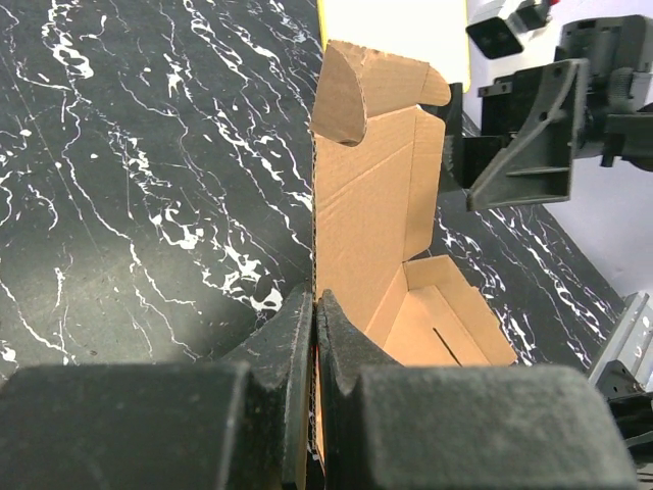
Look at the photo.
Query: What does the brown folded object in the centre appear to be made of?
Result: Corrugated cardboard
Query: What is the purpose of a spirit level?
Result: A spirit level is used to check whether a surface is perfectly horizontal or vertical.
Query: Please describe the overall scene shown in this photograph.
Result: The view looks past a pair of dark gripper fingers toward a partly unfolded brown object standing on a black surface with white veining. Another dark robotic gripper reaches in from the upper right. Part of a pale, yellow-edged object is visible at the top, and a light-coloured area lies beyond the surface on the right.
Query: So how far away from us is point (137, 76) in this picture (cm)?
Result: 38.2 centimetres
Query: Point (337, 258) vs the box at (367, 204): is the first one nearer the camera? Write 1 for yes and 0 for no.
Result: 1
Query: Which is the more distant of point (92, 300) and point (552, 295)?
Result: Point (552, 295)
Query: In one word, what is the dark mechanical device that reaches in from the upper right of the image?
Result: Gripper
